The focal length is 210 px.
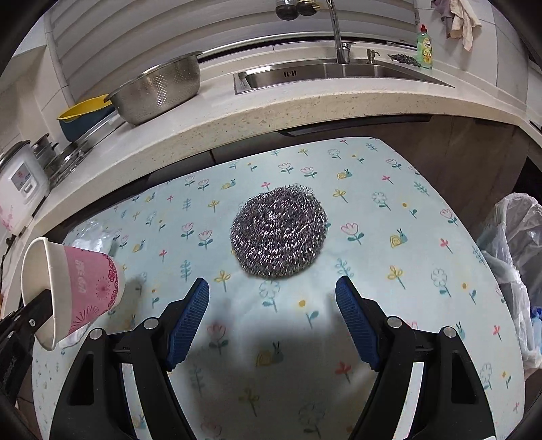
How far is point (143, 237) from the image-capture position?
224 millimetres

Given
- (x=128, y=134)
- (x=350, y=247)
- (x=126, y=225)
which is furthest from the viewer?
(x=128, y=134)

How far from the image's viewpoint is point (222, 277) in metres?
0.167

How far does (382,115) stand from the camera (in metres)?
0.264

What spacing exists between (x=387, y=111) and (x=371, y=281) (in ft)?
0.901

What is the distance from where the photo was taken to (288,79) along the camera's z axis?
0.602 metres

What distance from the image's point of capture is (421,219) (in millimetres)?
162

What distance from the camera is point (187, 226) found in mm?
217

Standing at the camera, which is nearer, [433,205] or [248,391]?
[248,391]

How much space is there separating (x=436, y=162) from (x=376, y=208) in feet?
1.212

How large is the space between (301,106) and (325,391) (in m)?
0.301

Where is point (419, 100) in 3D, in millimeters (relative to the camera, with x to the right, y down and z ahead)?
(249, -215, 241)

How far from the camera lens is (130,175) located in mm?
264

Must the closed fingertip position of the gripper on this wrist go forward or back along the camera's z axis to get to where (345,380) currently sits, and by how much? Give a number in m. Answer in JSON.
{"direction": "back", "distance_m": 0.030}

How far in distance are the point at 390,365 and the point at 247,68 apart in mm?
846

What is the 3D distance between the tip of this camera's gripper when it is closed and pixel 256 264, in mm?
22

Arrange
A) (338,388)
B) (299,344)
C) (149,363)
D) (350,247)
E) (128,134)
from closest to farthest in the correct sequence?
1. (149,363)
2. (338,388)
3. (299,344)
4. (350,247)
5. (128,134)

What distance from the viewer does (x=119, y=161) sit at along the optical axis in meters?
0.246

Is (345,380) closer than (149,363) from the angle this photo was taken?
No

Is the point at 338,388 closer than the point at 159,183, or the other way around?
the point at 338,388

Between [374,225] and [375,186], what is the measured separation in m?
0.055

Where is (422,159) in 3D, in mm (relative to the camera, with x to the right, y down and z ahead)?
(329, -149, 356)

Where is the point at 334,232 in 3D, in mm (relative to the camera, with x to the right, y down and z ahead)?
(53, 4, 174)

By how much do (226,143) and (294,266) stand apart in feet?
0.676

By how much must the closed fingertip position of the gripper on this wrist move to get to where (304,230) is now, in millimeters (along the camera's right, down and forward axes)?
(21, -35, 16)

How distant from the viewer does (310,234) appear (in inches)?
5.72

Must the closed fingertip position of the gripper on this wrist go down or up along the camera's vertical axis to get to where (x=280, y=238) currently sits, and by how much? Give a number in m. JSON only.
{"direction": "up", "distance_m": 0.029}
